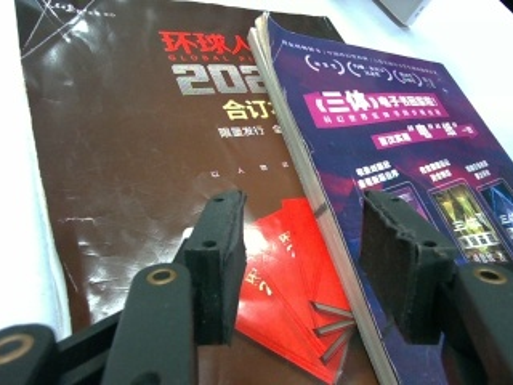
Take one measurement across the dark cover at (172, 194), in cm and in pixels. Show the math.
Real size ~ 10.7 cm
Edge pixels: (52, 220), (294, 169)
Size in pixels = sqrt((294 - 52)**2 + (220 - 169)**2) = 247 px
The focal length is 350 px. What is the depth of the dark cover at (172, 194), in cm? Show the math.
Distance from the camera = focal length * real size / size in pixels = 350 * 10.7 / 247 = 15.2 cm
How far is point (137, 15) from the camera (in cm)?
19.7
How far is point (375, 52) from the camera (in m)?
0.259
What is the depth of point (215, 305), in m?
0.074
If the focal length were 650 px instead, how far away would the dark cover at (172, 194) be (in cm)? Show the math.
Distance from the camera = focal length * real size / size in pixels = 650 * 10.7 / 247 = 28.2 cm
